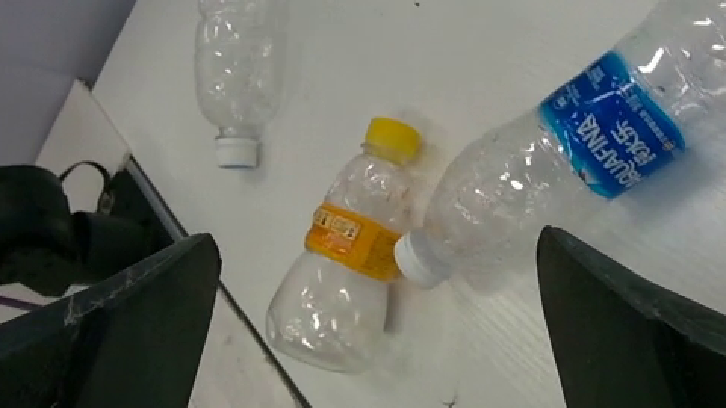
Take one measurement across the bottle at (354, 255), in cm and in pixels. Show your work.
Real size ~ 14.6 cm
Endpoints: (307, 363), (412, 128)
Size in the image = sqrt((412 - 307)**2 + (363 - 128)**2) = 257 px
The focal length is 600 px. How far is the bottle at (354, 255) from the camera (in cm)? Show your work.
Depth = focal length * real size / size in the image = 600 * 14.6 / 257 = 34.1 cm
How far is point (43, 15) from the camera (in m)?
0.650
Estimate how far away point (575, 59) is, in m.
0.322
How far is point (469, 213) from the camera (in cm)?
28.7
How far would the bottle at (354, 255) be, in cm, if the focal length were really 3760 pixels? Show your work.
Depth = focal length * real size / size in the image = 3760 * 14.6 / 257 = 213.6 cm
